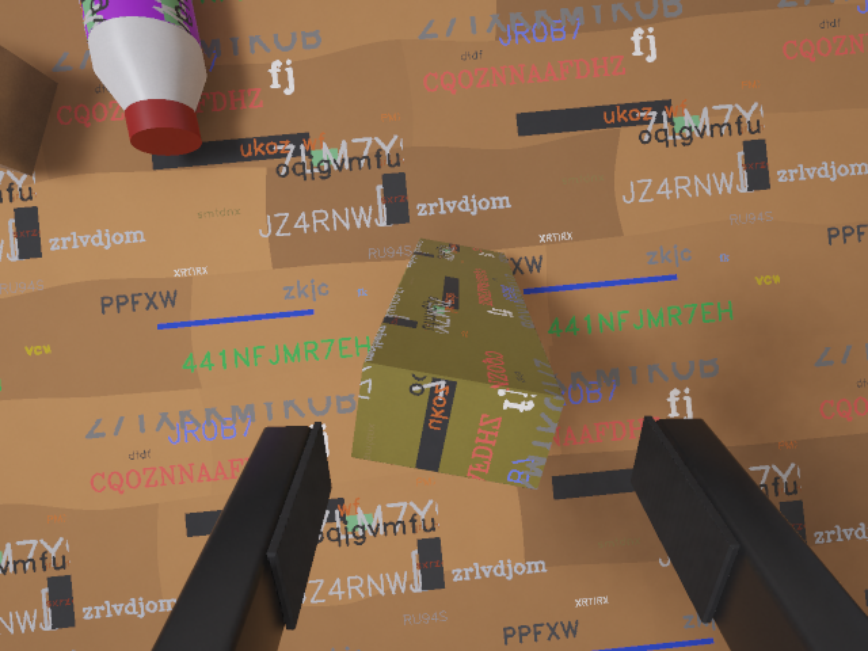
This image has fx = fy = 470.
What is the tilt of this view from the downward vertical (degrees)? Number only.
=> 1
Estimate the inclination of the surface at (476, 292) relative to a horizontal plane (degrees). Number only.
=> 68
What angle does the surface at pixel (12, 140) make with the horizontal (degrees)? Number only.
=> 90
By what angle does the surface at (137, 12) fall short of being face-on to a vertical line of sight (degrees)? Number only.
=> 22
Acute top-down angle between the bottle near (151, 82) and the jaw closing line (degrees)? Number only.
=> 79
